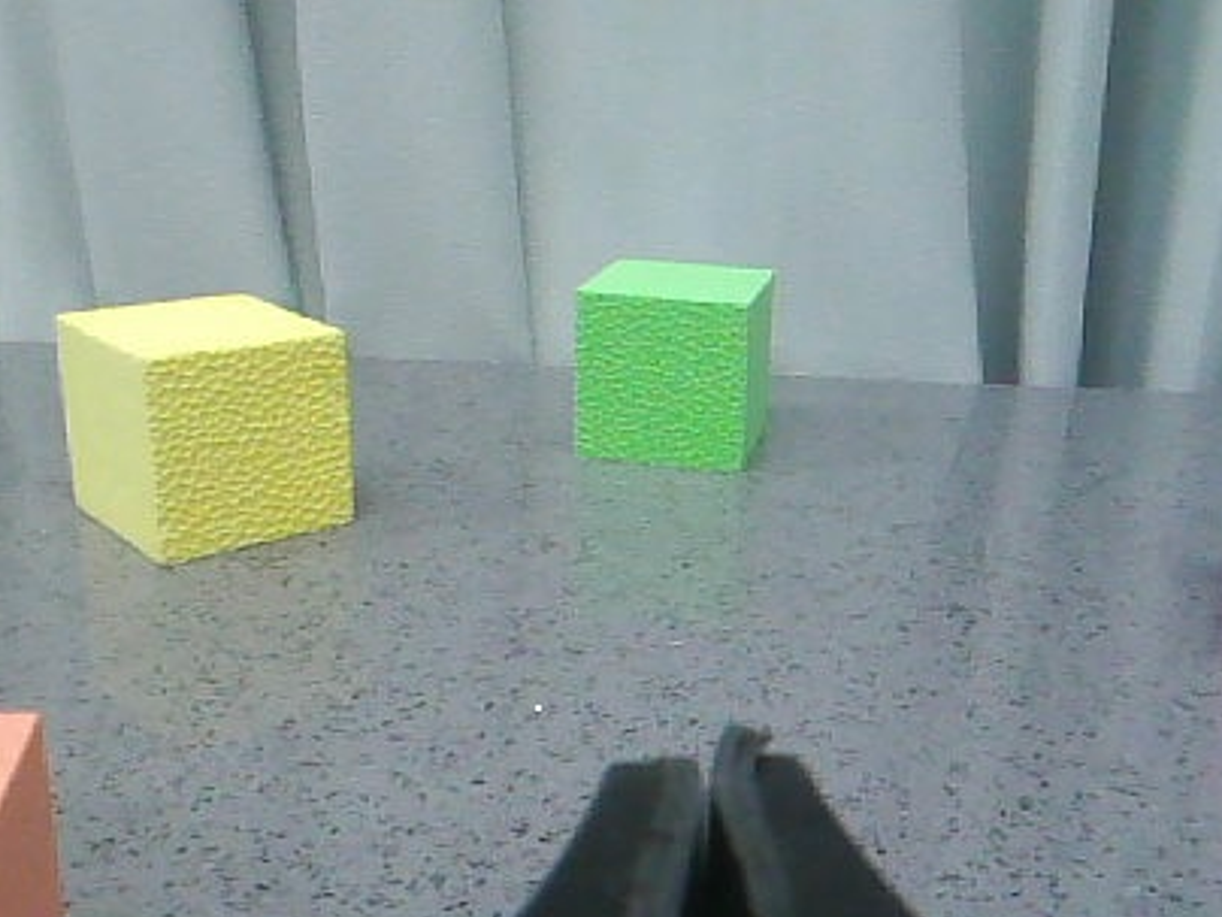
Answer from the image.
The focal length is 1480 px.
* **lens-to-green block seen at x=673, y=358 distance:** 504 mm
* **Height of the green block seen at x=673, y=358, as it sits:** 60 mm
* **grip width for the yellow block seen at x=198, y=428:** 85 mm
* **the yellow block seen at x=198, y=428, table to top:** 61 mm
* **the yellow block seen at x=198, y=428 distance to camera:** 410 mm
